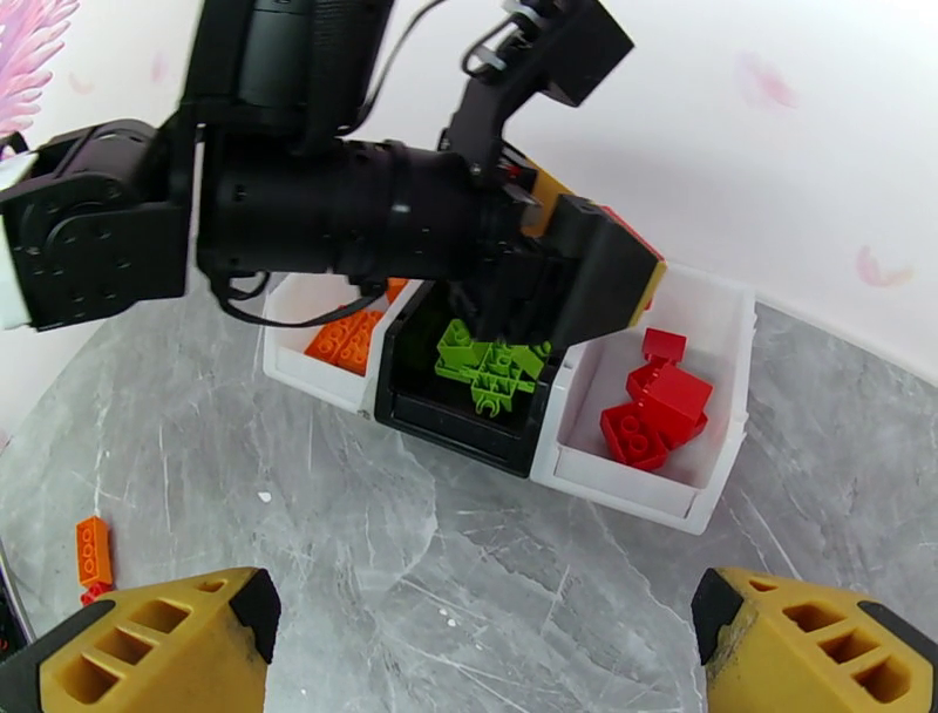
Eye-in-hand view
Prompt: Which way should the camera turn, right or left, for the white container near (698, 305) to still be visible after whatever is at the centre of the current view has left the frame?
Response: right

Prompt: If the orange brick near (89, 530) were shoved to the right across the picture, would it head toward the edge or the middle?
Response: the middle

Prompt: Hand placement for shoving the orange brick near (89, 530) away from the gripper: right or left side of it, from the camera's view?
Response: right

